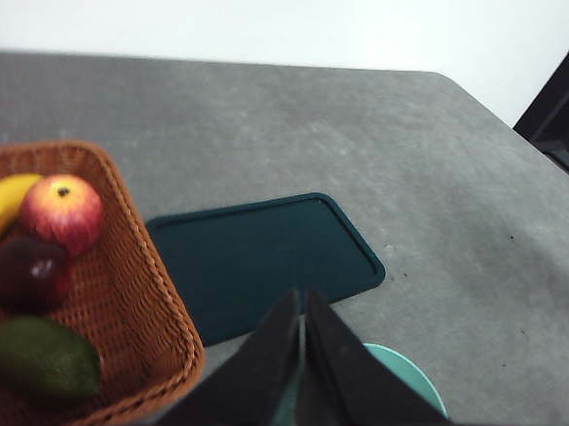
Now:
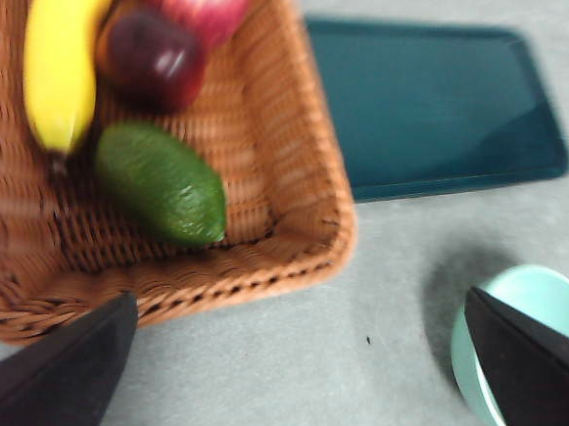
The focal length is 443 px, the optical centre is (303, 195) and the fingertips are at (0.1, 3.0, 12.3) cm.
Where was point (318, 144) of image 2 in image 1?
[164, 298]
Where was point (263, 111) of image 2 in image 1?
[124, 290]
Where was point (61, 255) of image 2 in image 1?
out of view
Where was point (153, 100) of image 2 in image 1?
[32, 300]
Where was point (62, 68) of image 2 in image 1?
out of view
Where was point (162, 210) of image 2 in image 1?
[40, 373]
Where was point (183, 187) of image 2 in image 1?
[57, 351]
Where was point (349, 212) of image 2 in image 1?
[194, 339]
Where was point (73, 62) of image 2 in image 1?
out of view
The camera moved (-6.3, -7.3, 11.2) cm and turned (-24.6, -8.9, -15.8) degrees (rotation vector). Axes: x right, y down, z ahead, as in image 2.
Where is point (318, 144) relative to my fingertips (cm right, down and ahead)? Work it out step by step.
Match in image 1: (164, 298)
Lens distortion: small
With the camera's turn undone = (164, 298) rotated by (24.6, 8.9, 15.8) degrees = (240, 75)
Shift in x = 240 - 318 = -78 px
Pixels from centre = 240 - 303 = -63 px
Depth = (focal length · move right - pixels from centre · move ahead) / shift = (443 · (-6.3) - (-63) · 11.2) / (-78) = (-2790.9 - (-705.6)) / (-78) = -2085.3 / (-78) = 26.7 cm
Right of the camera = (x - centre x) · depth / focal length = (318 - 303) · 26.7 / 443 = 0.9 cm
Down from the camera = (y - centre y) · depth / focal length = (144 - 195) · 26.7 / 443 = -3.1 cm
Offset = (right, down, depth) - fingertips = (0.9, -3.1, 26.7) - (0.1, 3.0, 12.3) = (0.8, -6.1, 14.4) cm
Is that point where the fingertips would close? no
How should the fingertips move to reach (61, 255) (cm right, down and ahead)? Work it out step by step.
Match in image 1: out of view, so can't triangulate
Depth ≈ 25.3 cm
Right of the camera = (x - centre x) · depth / focal length = (61 - 303) · 25.3 / 443 = -13.8 cm
Down from the camera = (y - centre y) · depth / focal length = (255 - 195) · 25.3 / 443 = 3.4 cm
Offset = (right, down, depth) - fingertips = (-13.8, 3.4, 25.3) - (0.1, 3.0, 12.3) = (-13.9, 0.4, 13.0) cm
Is that point where the fingertips would close? no
